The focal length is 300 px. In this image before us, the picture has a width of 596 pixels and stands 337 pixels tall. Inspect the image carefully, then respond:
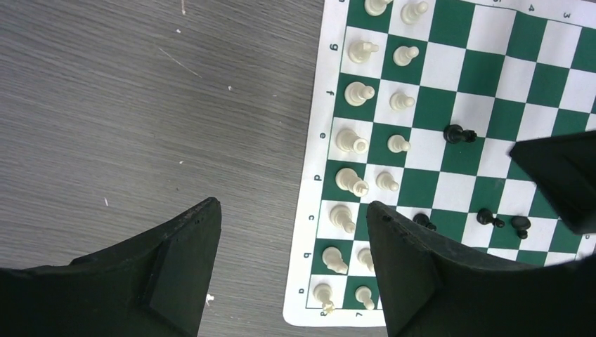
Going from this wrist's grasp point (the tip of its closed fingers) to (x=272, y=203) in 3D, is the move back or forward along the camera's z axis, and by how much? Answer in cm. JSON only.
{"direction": "forward", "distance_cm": 12.2}

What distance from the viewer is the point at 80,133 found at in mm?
237

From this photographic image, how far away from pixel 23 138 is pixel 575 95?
1.601 ft

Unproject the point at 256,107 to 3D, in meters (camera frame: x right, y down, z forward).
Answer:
(-0.035, -0.053, 0.252)

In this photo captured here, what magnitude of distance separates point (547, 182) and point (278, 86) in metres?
0.205

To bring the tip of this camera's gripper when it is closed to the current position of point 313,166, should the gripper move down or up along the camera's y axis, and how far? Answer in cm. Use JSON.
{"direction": "up", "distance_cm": 2.1}

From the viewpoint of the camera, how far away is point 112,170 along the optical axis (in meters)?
0.246

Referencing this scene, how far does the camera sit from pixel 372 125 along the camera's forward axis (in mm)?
269

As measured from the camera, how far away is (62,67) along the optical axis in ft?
0.740

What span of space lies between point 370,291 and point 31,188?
311mm

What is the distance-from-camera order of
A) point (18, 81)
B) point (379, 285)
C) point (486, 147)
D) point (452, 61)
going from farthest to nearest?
point (486, 147)
point (452, 61)
point (18, 81)
point (379, 285)

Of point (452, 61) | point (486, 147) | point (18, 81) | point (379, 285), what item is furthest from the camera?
point (486, 147)

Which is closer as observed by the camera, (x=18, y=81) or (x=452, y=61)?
(x=18, y=81)

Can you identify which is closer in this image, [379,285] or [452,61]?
[379,285]

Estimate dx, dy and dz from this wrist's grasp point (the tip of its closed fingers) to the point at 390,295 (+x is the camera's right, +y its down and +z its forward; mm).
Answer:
(37, 28, -38)

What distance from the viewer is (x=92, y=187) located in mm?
246

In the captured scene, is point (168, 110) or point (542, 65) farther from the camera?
point (542, 65)

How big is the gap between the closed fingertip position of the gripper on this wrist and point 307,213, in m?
0.130

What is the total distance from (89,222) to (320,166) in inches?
7.94

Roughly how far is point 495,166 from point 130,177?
33.4 centimetres

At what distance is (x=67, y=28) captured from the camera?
0.725ft

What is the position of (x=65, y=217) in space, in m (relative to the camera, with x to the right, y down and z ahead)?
(-0.193, 0.040, 0.249)

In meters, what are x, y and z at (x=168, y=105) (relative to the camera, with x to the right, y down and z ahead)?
(-0.104, -0.052, 0.242)

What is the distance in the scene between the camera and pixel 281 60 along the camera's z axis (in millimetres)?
247

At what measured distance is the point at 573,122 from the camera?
0.974 ft

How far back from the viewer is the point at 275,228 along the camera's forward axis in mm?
277

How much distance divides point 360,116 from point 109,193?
222mm
